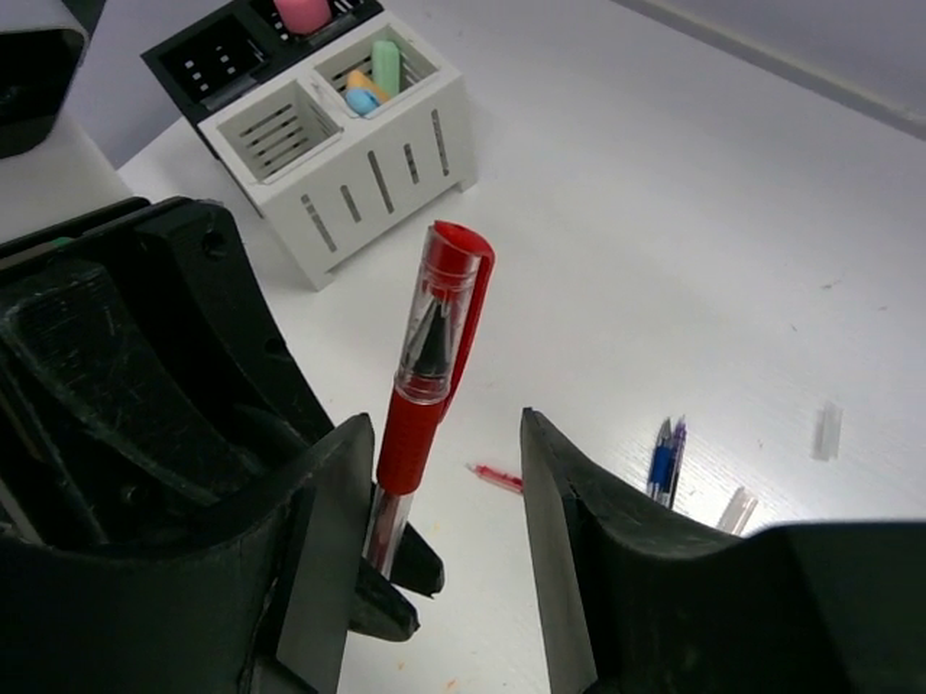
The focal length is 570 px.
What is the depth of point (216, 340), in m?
0.139
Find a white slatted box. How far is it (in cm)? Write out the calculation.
Location: (333, 177)
Edge pixels: (258, 207), (455, 70)
Size in pixels = √((455 − 258)² + (207 − 70)²) = 240 px
Physical size ≈ 18.5 cm
Depth = focal length × physical size / size in pixels = 570 × 18.5 / 240 = 43.9 cm
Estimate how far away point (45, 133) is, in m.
0.123
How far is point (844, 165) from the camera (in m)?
0.530
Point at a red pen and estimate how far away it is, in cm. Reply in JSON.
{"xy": [457, 259], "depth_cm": 10.6}
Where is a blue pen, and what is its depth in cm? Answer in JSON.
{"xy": [660, 470], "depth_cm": 42.8}
